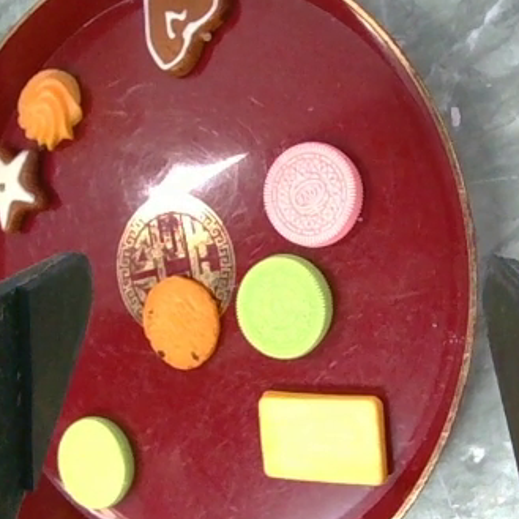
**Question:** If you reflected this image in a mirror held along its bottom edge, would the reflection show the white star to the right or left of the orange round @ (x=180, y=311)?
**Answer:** left

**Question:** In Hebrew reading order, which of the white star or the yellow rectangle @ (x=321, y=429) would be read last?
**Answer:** the white star

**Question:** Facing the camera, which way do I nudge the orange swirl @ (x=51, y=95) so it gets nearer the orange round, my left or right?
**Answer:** left

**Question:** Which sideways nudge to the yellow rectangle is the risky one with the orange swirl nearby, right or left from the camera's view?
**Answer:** left

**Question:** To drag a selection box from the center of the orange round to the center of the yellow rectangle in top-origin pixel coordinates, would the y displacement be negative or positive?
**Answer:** positive

